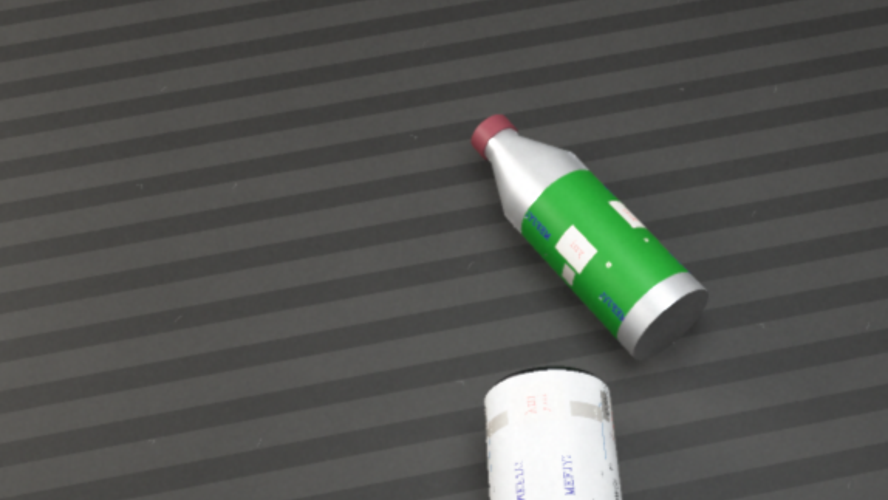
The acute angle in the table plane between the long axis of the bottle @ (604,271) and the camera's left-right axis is 54°.
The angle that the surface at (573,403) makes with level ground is 22°.
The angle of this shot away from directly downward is 31°.
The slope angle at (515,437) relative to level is 33°.
